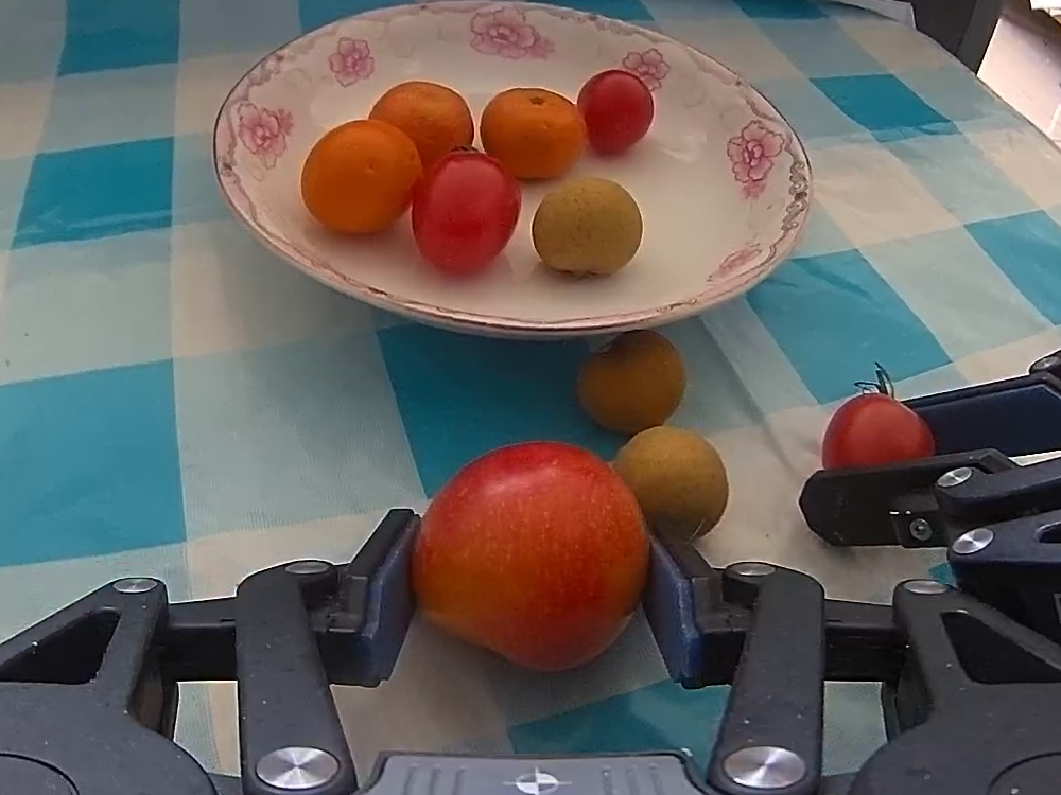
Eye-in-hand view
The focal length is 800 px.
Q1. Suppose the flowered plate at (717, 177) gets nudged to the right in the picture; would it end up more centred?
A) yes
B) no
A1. B)

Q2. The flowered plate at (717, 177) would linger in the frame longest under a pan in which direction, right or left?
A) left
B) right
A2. B)

